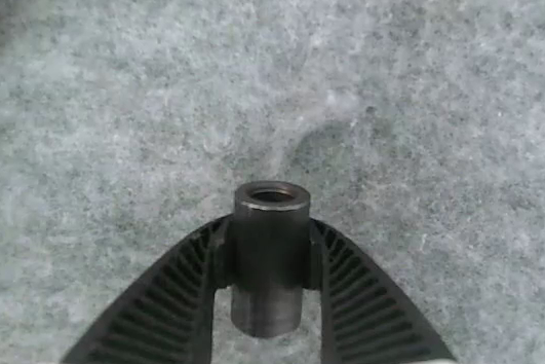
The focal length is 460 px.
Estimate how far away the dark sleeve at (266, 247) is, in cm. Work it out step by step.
Real span ≈ 3.8 cm
Edge pixels: (260, 336), (271, 181)
Span in the image = √((271 - 260)² + (336 - 181)²) = 155 px
Distance from the camera = focal length · real span / span in the image = 460 · 3.8 / 155 = 11.3 cm
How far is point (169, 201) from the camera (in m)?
0.132
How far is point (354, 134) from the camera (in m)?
0.137
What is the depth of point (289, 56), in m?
0.135
